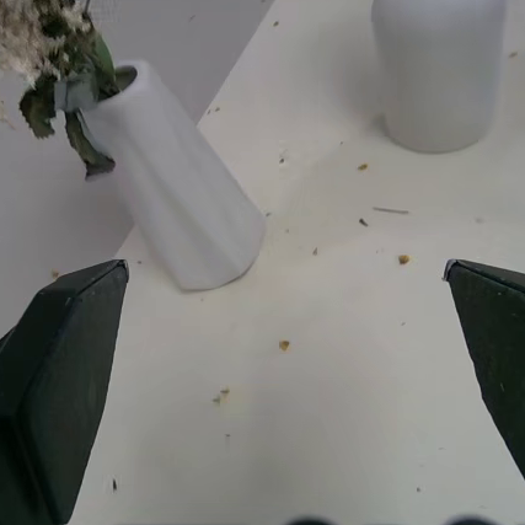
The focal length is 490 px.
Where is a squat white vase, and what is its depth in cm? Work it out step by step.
Location: (192, 210)
Edges: (128, 208), (211, 147)
Span in pixels = √((211 - 128)² + (208 - 147)²) = 103 px
True span ≈ 6.1 cm
Distance from the camera = focal length × true span / span in pixels = 490 × 6.1 / 103 = 29.0 cm
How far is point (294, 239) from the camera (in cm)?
33.4
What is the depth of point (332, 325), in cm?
28.6
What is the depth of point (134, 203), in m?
0.282
